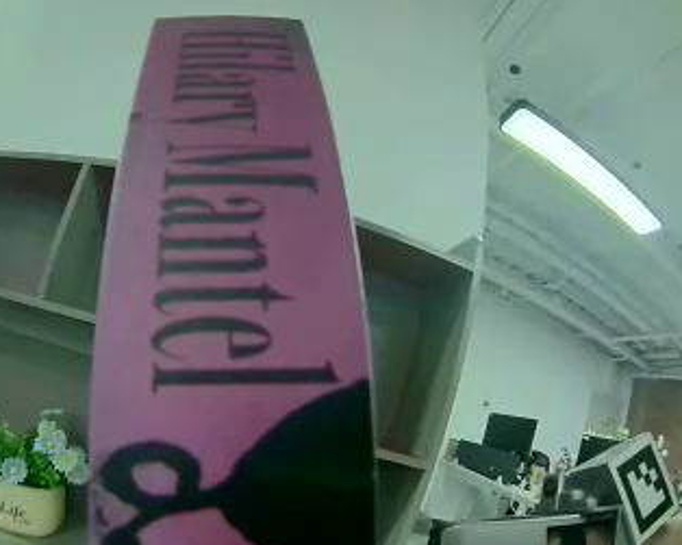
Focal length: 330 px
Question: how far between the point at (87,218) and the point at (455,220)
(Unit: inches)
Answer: 25.2 in.

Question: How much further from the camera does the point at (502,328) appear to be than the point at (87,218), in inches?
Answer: 139.9 in.

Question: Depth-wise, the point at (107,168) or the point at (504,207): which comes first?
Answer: The point at (107,168).

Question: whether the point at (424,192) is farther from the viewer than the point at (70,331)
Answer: Yes.

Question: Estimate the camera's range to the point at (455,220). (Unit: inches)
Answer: 26.9 in.

